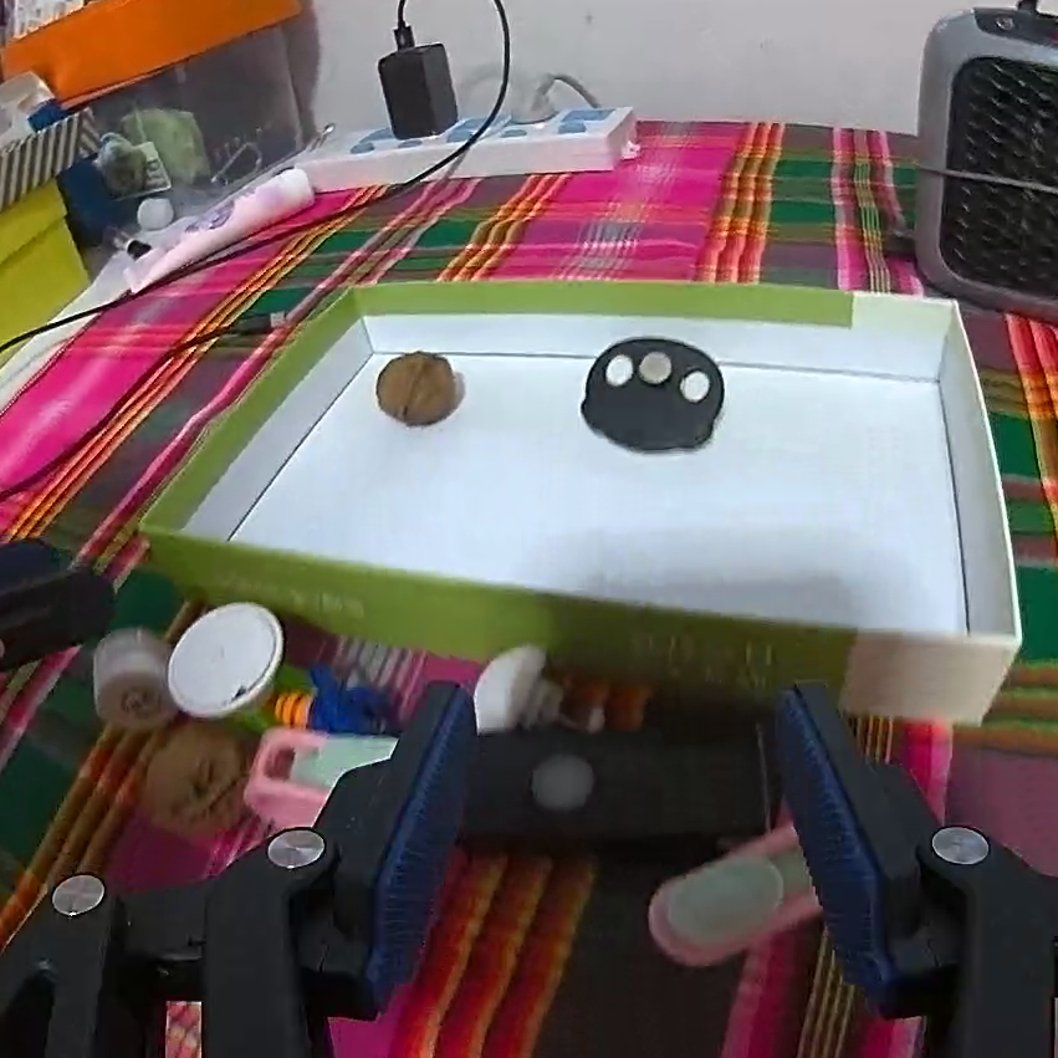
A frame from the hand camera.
[request] If x-coordinates increased from the right edge toward the left edge, would the walnut have a higher x-coordinate than the black disc?
(A) no
(B) yes
[reply] B
[request] After a left-right flip of the picture, where would the black block seen at (625, 783) sit relative to the walnut: left or right?
(A) left
(B) right
[reply] A
[request] Would the white round lid be cut away before the middle if you cropped the photo bit by bit from its left side?
(A) no
(B) yes
[reply] B
[request] Scanning the image like a line of Arabic text, which would you come to first, the black block seen at (625, 783) or the white round lid?
(A) the black block
(B) the white round lid
[reply] A
[request] If both were the same real size, which would look smaller in the photo: the black disc or the black block seen at (625, 783)?
(A) the black disc
(B) the black block
[reply] A
[request] If the black block seen at (625, 783) were put where the black disc is and the black disc where the black block seen at (625, 783) is, would the black disc be moving away from the camera?
(A) yes
(B) no
[reply] B
